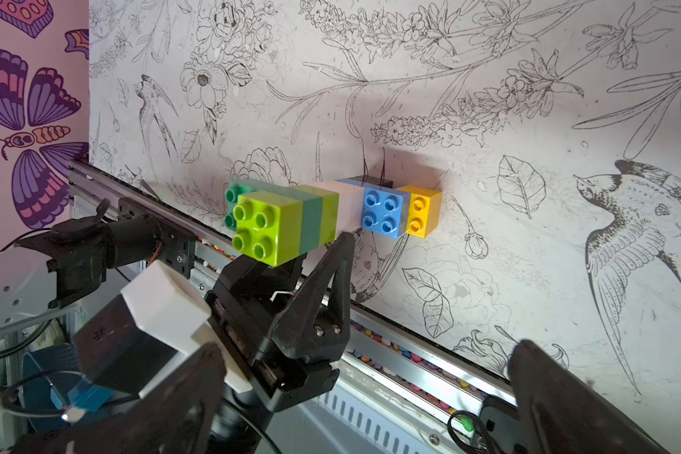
How far away from the viewer does the yellow leg located at (422, 211) sit?
[1] 244 mm [2] 485 mm
[1]
How far sideways must you move the gripper to be aligned with the yellow leg located at (422, 211)?
[1] left 44 mm [2] right 44 mm
[2]
How far forward must the end effector still travel before its fingertips come level with the white neck brick located at (351, 204)?
[1] 14 mm [2] 30 mm [3] 136 mm [4] 64 mm
[3]
Left or right: which way must the jaws travel to line up with the white neck brick located at (351, 204)?
[1] left [2] right
[1]
